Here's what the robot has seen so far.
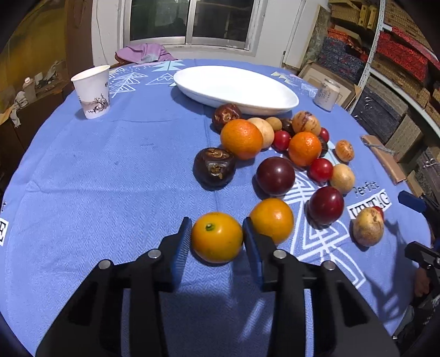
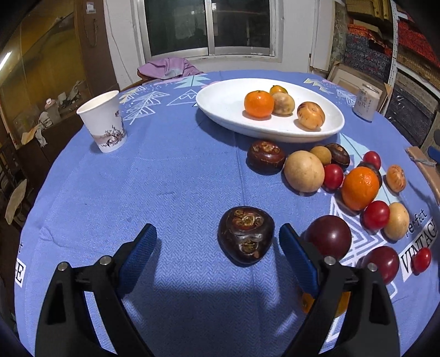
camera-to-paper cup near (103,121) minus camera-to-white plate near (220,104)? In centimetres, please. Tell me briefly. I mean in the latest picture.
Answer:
Depth difference is -9.4 centimetres.
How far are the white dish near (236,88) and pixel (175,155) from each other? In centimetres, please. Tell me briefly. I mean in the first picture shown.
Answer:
25.3 centimetres or so.
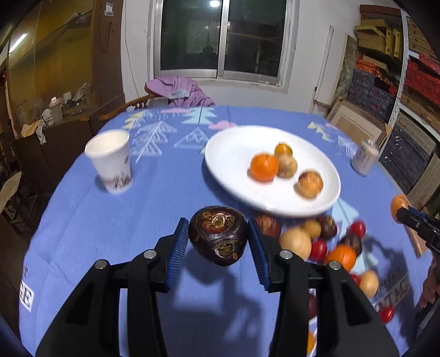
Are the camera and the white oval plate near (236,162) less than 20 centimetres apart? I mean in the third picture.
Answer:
no
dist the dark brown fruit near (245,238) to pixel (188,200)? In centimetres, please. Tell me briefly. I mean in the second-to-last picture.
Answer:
Approximately 7.0 centimetres.
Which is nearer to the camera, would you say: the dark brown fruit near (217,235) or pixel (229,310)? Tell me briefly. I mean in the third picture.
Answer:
The dark brown fruit near (217,235) sits closer.
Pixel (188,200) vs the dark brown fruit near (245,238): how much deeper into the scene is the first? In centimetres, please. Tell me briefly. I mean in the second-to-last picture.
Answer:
Pixel (188,200) is farther by 4.8 centimetres.
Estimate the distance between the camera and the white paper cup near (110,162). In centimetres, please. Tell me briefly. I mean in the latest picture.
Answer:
It's roughly 20.0 centimetres from the lens.
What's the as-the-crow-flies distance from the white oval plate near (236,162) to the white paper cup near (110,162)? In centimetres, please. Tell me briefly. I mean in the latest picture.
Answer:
~21.5 centimetres
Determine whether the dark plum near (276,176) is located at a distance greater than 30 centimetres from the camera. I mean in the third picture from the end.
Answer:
no
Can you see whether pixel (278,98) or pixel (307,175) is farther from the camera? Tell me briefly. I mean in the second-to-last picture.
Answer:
Farther: pixel (278,98)
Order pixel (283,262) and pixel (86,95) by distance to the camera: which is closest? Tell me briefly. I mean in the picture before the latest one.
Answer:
Pixel (283,262), it seems.
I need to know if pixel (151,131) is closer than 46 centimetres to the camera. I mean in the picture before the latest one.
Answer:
yes
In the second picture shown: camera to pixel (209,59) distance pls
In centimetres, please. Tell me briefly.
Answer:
It's roughly 107.9 centimetres from the lens.
